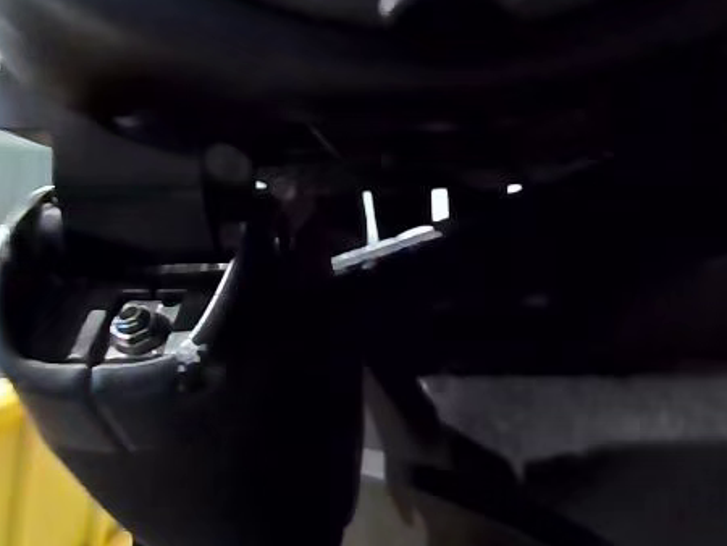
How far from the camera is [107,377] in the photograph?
0.062 m

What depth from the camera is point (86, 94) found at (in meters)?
0.060

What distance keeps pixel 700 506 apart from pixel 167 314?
0.083 metres

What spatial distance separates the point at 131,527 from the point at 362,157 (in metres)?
0.067

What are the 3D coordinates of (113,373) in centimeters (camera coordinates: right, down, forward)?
(-3.1, 1.2, 6.2)

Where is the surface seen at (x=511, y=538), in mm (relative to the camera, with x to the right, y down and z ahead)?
(25, 45, 81)

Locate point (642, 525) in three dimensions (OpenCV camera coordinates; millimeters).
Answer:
(44, 40, 74)

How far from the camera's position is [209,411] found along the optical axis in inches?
2.50

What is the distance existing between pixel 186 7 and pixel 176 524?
6.9 cm

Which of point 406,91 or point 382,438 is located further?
point 382,438

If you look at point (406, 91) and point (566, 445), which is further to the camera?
point (566, 445)

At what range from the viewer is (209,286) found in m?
0.066

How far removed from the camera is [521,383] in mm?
87

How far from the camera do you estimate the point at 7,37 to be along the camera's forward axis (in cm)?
6.1

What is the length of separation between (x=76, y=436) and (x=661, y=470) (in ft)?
0.284

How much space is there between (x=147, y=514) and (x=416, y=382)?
0.048 meters

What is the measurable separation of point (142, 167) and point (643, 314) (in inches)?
3.14

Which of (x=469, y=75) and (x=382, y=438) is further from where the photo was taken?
(x=382, y=438)

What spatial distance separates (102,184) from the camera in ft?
0.218

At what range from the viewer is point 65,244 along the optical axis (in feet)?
0.232

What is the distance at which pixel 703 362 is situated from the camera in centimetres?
7.6
